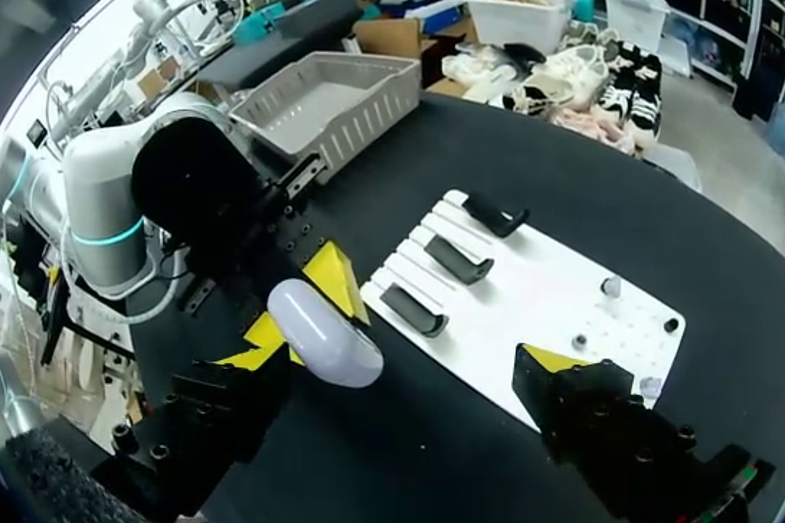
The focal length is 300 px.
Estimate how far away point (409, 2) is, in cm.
260.5
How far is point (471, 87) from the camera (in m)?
0.847
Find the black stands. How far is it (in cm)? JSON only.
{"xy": [454, 258], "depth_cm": 26.8}
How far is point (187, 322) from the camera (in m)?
0.351
